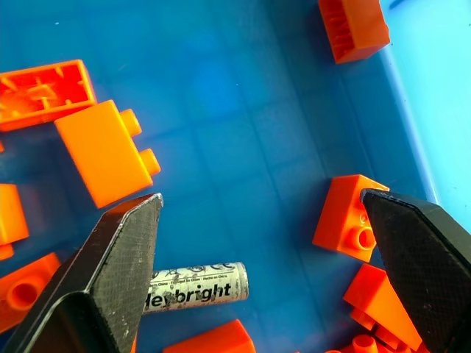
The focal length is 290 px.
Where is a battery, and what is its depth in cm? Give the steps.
Location: (197, 284)
Endpoints: (191, 267), (196, 306)
Size in the image = sqrt((196 - 191)**2 + (306 - 267)**2) = 39 px
True size ~ 1.5 cm
Distance = focal length * true size / size in the image = 290 * 1.5 / 39 = 11.2 cm
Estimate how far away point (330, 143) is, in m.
0.14
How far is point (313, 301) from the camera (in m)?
0.14
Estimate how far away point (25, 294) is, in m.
0.10
